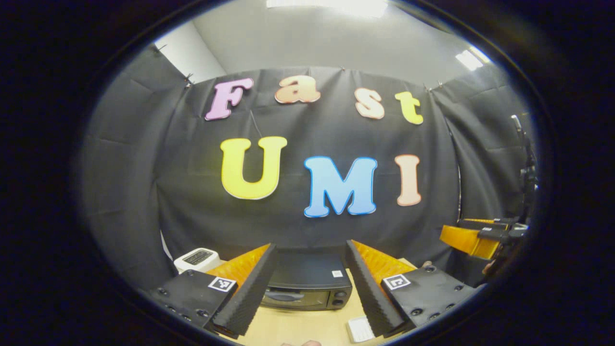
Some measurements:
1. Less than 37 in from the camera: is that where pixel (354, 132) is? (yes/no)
yes
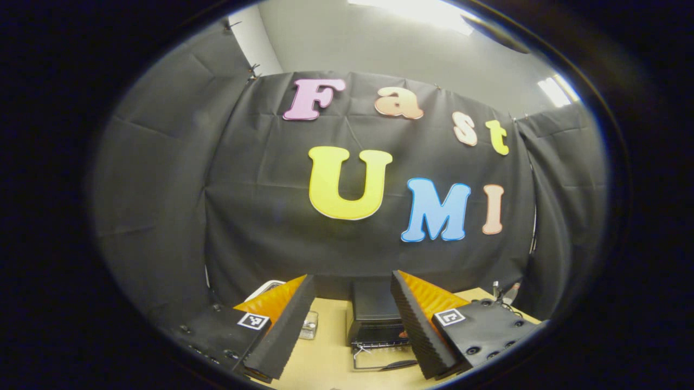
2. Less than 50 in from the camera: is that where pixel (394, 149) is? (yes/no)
yes
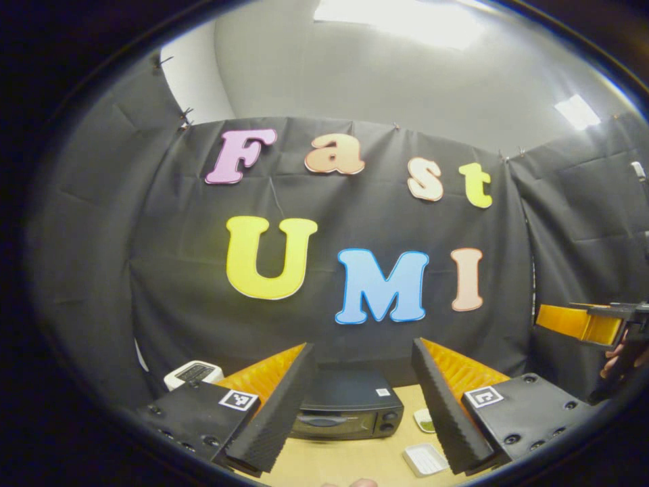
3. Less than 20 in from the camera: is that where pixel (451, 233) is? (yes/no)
no
